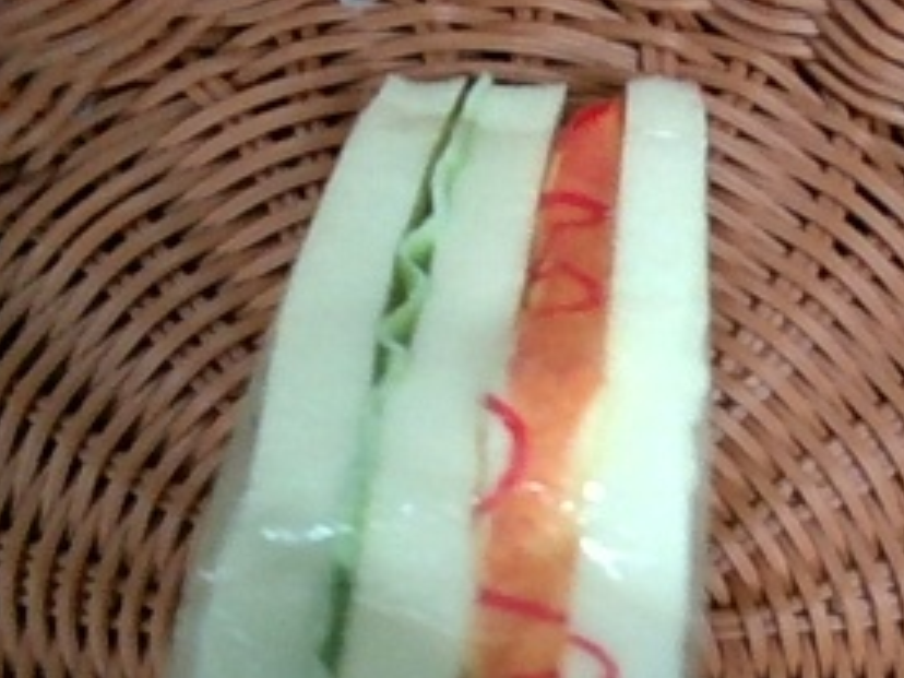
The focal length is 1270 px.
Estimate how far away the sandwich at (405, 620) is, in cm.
12.4
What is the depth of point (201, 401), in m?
0.199
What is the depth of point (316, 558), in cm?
12.6
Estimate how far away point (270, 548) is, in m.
0.127
